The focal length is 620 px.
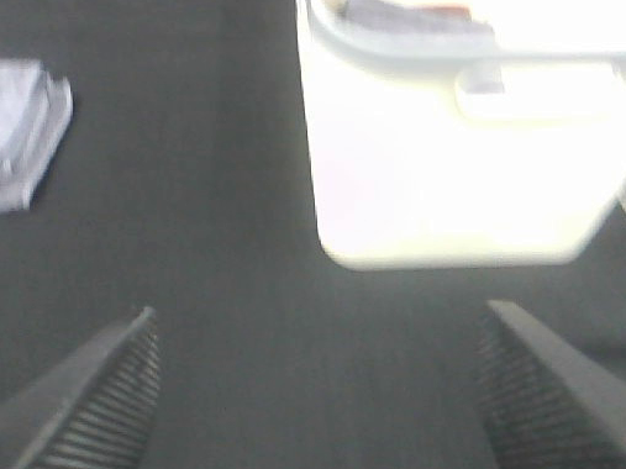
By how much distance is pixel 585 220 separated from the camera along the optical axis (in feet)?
1.445

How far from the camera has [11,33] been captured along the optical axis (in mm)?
645

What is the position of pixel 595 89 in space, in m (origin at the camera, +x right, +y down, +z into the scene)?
(0.154, -0.079, 0.335)

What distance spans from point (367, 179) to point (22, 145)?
0.315 metres

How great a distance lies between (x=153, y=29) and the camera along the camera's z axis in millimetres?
665

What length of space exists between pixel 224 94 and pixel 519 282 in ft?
1.068

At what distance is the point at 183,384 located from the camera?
16.38 inches

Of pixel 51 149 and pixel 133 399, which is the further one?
pixel 51 149

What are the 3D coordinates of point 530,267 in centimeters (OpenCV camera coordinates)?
(16.9, 2.5, 48.6)

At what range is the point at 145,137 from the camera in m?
0.559

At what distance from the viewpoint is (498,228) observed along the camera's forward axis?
0.444m

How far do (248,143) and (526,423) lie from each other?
48.3 cm

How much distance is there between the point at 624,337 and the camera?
452 mm

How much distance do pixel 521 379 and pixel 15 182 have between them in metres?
0.493

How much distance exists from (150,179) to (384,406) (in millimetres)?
270

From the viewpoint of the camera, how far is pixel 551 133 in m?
0.360

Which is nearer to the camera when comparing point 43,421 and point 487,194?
point 43,421

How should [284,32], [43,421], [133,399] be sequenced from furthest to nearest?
[284,32] > [133,399] > [43,421]

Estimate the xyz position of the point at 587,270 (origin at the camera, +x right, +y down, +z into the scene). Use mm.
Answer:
(213, 28, 487)

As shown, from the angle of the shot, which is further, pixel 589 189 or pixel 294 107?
pixel 294 107

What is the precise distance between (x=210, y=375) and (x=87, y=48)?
39.6cm

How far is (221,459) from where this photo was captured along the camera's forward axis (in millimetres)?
388

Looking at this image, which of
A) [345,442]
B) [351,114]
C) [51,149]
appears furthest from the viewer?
[51,149]
